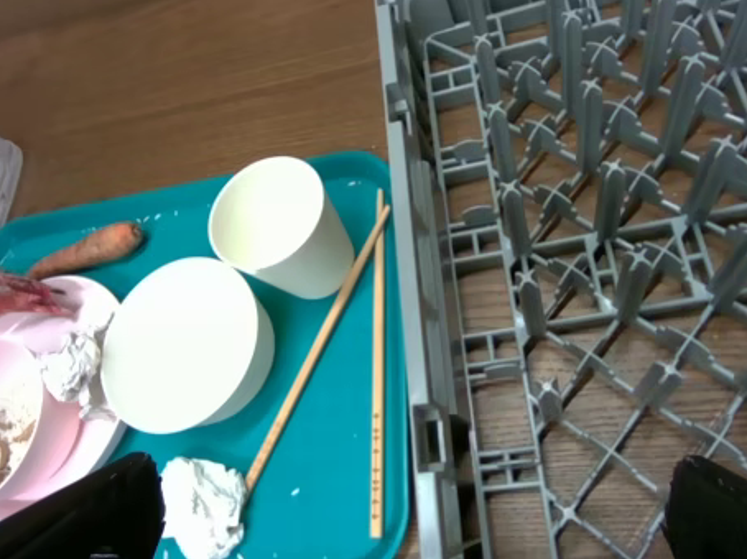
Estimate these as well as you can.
In the wrist view, how should the gripper be shifted to sit in line with the teal tray located at (310,545)?
left by 6.5 cm / down by 21.0 cm

sideways move needed to align with the carrot located at (109,245)?
left by 25.1 cm

What distance along the pointing axis separates the jaws from the teal tray located at (310,545)?
16.0 cm

Along the approach direction, how far is the white cup located at (277,230) past the fingertips?
27.6 cm

Determine if the end effector, advanced 20 cm along its pointing direction, would still be short of the carrot located at (109,245).
yes

